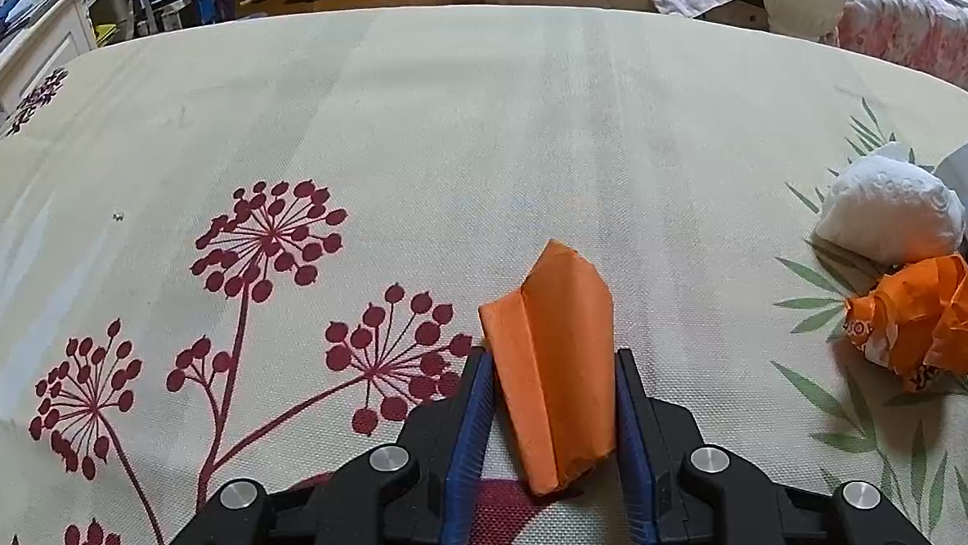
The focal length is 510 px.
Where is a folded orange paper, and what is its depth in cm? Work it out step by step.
Location: (552, 335)
Endpoints: (499, 383), (613, 349)
Size in pixels = sqrt((613 - 499)^2 + (383 - 349)^2) = 119 px
Real size: about 2.7 cm
Distance = focal length * real size / size in pixels = 510 * 2.7 / 119 = 11.6 cm
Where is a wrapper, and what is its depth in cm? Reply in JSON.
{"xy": [924, 327], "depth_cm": 10.3}
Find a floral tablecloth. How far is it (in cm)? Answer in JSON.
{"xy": [470, 123], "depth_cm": 19.2}
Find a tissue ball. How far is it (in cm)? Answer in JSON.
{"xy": [891, 213], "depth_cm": 13.8}
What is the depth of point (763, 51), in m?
0.258
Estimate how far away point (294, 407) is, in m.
0.113
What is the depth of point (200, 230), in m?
0.148
